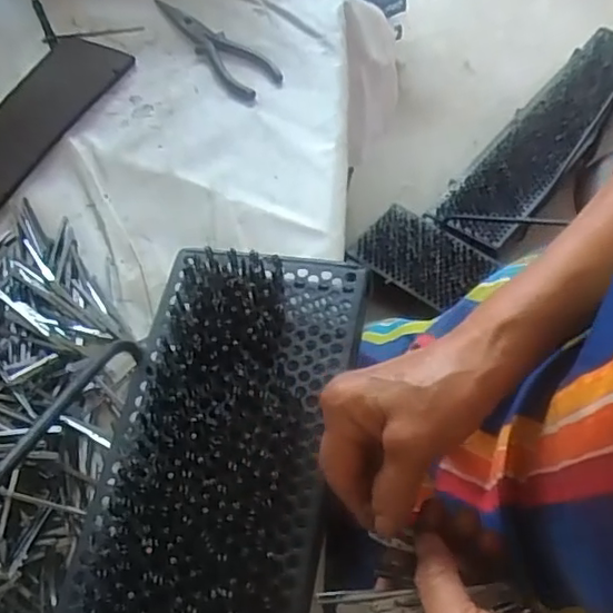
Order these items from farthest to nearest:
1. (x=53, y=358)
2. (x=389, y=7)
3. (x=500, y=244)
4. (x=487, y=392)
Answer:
(x=389, y=7), (x=500, y=244), (x=53, y=358), (x=487, y=392)

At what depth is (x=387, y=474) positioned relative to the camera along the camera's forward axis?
1.080ft

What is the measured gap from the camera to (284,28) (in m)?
0.727

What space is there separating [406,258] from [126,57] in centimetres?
58.9

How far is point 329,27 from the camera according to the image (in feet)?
2.360

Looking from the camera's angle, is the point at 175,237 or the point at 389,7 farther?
the point at 389,7

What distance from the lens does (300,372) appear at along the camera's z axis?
0.434 m

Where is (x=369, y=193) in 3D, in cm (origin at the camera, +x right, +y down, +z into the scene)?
(12.2, -22.0, 130.6)

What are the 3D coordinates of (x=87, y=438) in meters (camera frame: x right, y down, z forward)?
(-0.168, 0.101, 0.484)

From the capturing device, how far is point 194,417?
0.413 meters

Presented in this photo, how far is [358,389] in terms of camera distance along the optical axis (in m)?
0.338

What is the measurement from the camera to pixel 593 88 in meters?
1.326

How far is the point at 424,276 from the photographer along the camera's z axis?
1.113 meters

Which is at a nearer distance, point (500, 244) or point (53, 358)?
point (53, 358)

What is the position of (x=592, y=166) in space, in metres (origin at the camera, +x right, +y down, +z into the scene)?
(0.542, -0.264, 1.305)

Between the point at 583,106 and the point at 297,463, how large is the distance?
1133mm

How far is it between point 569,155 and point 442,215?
25.8 cm

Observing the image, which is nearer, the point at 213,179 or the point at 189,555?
the point at 189,555

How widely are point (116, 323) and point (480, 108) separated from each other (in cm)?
124.0

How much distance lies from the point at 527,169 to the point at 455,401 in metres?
1.000

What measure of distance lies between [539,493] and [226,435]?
0.186 m

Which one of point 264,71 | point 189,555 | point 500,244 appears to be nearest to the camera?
point 189,555

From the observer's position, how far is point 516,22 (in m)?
1.593
